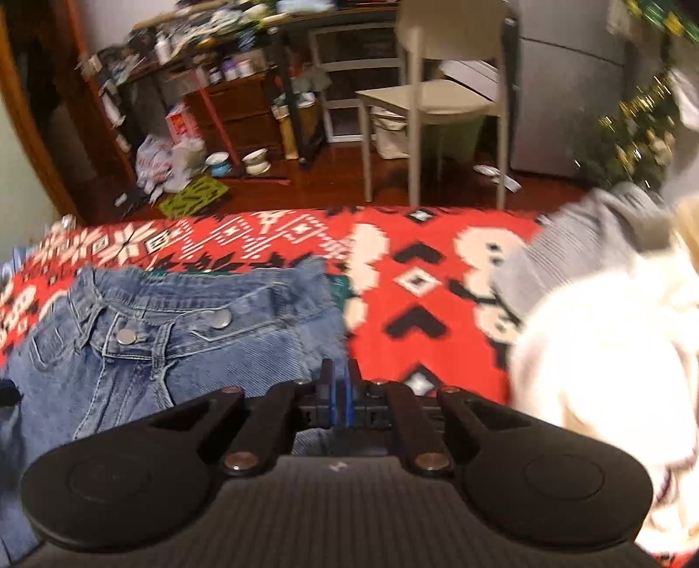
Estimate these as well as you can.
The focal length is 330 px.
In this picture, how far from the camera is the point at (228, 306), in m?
0.239
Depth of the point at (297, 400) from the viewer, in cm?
9.2
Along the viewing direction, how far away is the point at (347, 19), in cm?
97.2
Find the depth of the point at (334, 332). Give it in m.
0.207
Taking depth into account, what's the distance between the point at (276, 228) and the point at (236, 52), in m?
1.501
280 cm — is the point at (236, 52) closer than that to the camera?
Yep.
